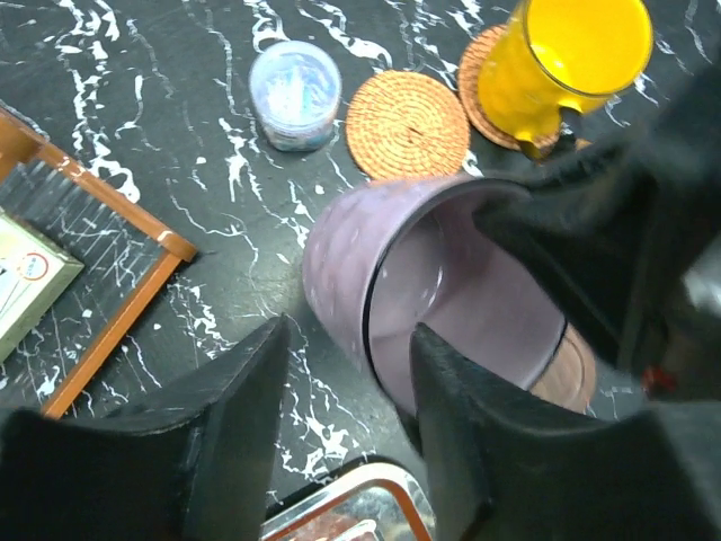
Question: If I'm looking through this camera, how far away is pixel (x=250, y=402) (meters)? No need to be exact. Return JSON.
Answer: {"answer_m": 0.10}

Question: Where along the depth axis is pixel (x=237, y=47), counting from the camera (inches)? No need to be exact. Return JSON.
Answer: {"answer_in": 13}

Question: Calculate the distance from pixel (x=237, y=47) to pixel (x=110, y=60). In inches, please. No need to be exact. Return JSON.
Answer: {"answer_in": 4}

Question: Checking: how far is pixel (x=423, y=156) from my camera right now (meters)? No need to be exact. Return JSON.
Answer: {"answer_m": 0.34}

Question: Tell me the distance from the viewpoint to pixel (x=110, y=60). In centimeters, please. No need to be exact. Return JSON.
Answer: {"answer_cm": 33}

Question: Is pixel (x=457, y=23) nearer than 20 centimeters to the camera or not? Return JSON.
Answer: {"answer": false}

